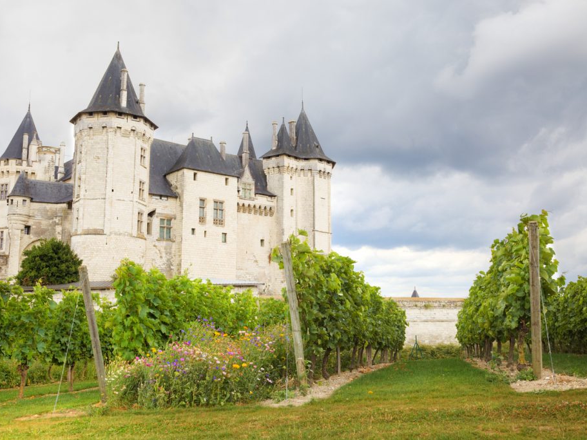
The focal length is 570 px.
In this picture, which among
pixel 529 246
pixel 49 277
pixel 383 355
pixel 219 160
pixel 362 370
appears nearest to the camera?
pixel 529 246

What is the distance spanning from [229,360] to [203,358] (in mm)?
429

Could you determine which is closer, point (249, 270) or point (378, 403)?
point (378, 403)

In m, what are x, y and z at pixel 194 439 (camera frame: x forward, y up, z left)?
(6.08, -2.36, 1.07)

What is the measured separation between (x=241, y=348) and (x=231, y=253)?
30174 millimetres

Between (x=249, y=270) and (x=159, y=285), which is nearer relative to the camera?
(x=159, y=285)

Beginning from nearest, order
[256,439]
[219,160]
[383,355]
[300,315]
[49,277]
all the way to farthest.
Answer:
[256,439]
[300,315]
[383,355]
[49,277]
[219,160]

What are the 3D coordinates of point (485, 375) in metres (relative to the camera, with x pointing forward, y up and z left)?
(12.01, -3.26, -4.02)

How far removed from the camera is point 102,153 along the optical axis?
33.5 meters

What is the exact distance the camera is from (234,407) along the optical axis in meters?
8.50

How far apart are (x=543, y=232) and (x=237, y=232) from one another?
3232 cm

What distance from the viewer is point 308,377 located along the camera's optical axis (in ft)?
37.4

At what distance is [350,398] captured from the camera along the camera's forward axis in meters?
9.15

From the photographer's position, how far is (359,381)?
1238cm

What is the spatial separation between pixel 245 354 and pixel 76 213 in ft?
88.1

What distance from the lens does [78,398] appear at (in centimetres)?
1121

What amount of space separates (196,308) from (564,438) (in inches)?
400

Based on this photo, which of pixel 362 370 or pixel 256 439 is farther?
pixel 362 370

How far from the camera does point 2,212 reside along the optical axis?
42.1 meters

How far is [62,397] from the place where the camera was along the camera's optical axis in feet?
38.6

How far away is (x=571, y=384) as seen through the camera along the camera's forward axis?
9164mm

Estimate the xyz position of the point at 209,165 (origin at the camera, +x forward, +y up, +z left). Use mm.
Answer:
(40328, 3907, 5982)

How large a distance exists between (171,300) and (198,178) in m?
26.6
